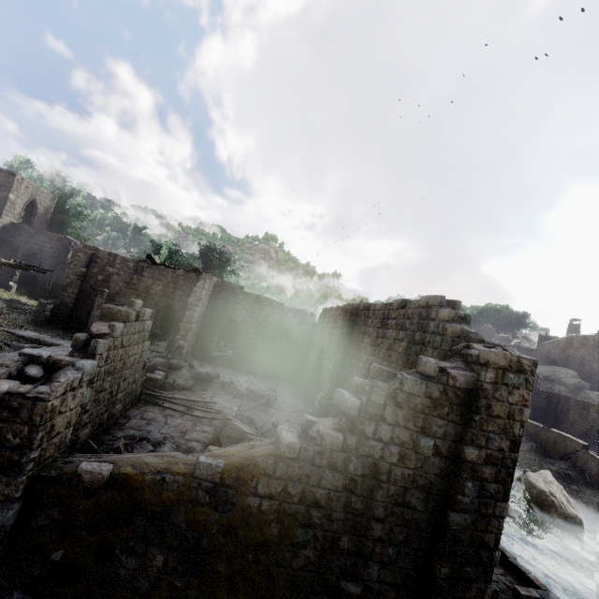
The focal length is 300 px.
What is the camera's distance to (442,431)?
6887 millimetres

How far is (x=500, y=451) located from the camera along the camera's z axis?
676 centimetres

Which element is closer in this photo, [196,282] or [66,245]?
[196,282]

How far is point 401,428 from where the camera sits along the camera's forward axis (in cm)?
676

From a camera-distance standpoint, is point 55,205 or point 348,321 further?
point 55,205

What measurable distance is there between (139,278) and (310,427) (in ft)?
73.4

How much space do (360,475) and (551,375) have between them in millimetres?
77658

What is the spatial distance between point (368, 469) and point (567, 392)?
74.1 metres

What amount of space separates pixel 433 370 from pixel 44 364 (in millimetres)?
8402

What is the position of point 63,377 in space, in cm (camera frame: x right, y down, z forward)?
(-453, 150, 574)

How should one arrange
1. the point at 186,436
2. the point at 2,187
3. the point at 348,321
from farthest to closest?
1. the point at 2,187
2. the point at 348,321
3. the point at 186,436

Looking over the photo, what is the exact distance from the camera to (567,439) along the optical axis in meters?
31.0

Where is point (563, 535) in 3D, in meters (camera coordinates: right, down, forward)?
(18.61, 16.63, 21.08)

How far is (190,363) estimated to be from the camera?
18.3m

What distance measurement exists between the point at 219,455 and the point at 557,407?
5184 centimetres

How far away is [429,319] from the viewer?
9797 mm

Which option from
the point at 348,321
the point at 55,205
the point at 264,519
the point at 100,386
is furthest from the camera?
the point at 55,205

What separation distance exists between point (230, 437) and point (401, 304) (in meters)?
8.40

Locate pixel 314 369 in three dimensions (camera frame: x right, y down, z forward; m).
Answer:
(1.12, 5.07, 21.77)

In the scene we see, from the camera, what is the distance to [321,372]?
19797 mm

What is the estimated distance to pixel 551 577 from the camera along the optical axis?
1766cm

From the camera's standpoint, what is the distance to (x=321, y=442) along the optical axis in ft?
21.2

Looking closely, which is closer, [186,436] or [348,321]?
[186,436]
